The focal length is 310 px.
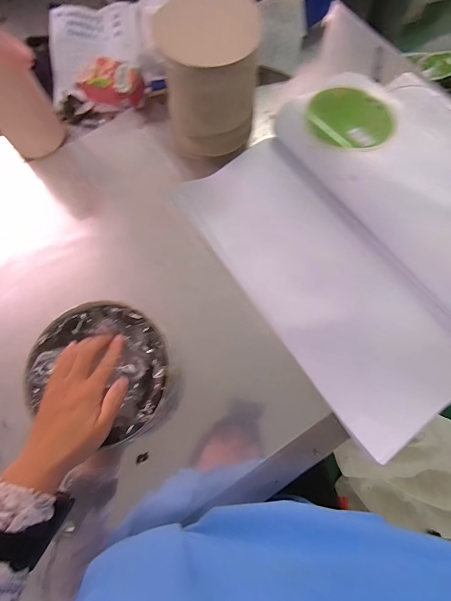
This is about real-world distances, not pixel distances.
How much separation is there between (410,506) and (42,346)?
103.2 centimetres

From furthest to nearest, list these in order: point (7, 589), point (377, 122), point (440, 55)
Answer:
1. point (440, 55)
2. point (377, 122)
3. point (7, 589)

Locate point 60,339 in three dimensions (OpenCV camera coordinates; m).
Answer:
(-0.210, 0.050, 0.393)

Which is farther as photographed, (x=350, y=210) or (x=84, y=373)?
(x=350, y=210)

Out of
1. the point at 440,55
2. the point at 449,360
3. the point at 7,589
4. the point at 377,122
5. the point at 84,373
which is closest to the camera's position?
the point at 7,589

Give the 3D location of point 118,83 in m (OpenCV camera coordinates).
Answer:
(-0.195, -0.396, 0.561)

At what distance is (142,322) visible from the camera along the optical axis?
38.6 centimetres

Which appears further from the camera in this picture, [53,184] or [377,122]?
[53,184]

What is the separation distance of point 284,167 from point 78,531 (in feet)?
2.001

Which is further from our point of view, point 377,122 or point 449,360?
point 377,122

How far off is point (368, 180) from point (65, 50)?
2.091 feet

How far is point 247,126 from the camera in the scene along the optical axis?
54.6 cm

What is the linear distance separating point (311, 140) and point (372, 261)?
0.208m

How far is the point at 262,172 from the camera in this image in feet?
1.609

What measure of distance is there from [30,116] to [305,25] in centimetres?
53.1

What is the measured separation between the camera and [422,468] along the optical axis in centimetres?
81.7

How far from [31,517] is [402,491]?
36.07 inches

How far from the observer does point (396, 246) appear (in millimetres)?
436

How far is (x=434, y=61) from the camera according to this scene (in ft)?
4.184

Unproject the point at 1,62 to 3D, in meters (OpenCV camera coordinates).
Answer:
(-0.316, -0.335, 0.435)

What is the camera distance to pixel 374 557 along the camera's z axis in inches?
9.06

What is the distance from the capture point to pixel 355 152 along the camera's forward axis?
1.503 feet

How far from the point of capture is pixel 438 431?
2.680 feet
